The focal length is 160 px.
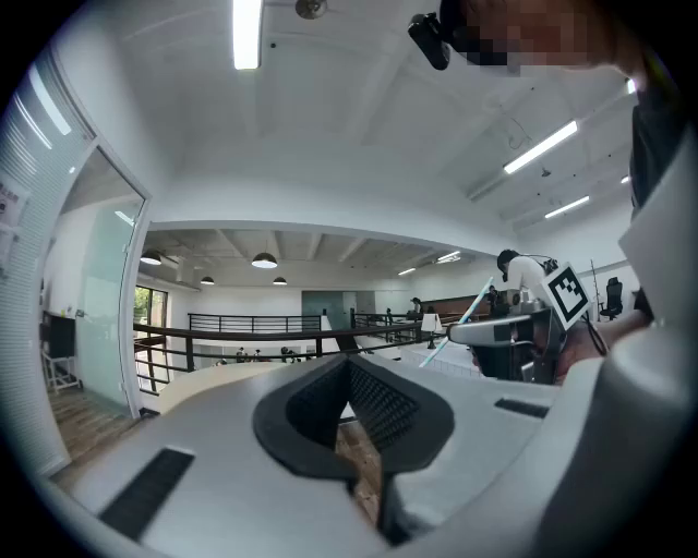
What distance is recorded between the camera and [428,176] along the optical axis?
2714 mm

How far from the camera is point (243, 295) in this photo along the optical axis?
6.408m

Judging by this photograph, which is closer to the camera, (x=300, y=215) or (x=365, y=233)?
(x=300, y=215)

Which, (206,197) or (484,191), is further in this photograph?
(484,191)

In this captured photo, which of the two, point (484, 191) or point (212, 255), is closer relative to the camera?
point (484, 191)

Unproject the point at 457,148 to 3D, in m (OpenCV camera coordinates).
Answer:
(1.910, -2.227, 2.105)

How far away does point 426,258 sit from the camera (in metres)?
6.982

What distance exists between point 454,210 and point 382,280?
602.0 cm

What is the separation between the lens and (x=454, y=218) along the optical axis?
2651 mm

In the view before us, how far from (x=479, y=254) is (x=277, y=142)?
4.120 m

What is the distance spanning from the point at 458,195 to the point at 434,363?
11.248 ft

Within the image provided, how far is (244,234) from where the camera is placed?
4541 mm

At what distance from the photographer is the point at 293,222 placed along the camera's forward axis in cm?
169.3

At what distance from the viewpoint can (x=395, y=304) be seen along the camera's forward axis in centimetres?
805.5

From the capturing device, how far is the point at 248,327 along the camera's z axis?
6299 millimetres

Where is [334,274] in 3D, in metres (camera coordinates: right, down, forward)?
(-0.630, -0.118, 7.778)

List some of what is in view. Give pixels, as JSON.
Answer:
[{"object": "straw", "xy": [476, 302]}]

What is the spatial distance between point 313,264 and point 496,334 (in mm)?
7605
